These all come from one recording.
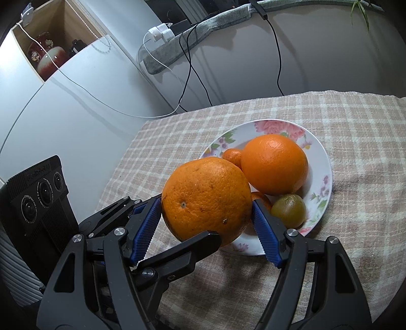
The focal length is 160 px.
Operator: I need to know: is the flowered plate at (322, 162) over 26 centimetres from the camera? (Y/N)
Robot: N.
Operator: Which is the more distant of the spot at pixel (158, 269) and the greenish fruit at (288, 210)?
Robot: The greenish fruit at (288, 210).
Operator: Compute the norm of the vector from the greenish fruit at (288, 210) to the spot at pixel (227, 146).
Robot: About 13.6 centimetres.
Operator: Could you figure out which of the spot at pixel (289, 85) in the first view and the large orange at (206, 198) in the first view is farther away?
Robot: The spot at pixel (289, 85) in the first view.
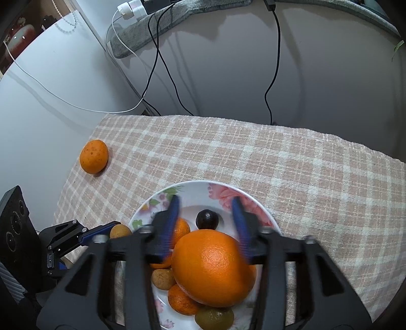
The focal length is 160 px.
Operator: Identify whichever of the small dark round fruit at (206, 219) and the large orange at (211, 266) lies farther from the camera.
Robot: The small dark round fruit.
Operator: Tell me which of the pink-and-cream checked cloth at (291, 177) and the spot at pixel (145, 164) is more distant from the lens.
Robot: The spot at pixel (145, 164).
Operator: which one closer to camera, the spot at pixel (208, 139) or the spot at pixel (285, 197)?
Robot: The spot at pixel (285, 197).
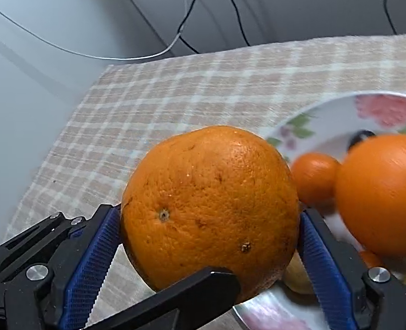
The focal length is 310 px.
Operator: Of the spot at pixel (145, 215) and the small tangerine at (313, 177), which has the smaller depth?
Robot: The spot at pixel (145, 215).
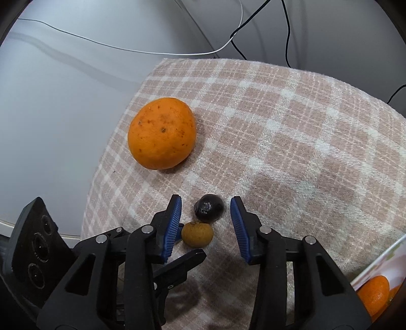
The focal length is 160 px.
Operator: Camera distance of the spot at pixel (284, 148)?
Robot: About 11.7 centimetres.
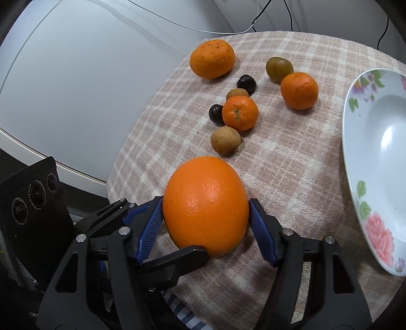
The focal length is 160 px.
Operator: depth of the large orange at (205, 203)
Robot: About 9.2 centimetres.
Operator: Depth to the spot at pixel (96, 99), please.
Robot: About 26.3 centimetres.
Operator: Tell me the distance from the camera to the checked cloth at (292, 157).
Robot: About 12.2 centimetres.
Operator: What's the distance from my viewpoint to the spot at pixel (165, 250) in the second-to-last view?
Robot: About 6.6 centimetres.
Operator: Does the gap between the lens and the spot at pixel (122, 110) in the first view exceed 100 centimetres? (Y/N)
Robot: N.
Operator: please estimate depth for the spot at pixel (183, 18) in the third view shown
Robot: About 54.5 centimetres.
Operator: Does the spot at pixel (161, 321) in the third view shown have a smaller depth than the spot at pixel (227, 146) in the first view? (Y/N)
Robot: Y.
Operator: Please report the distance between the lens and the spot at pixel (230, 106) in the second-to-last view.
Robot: About 15.3 centimetres.
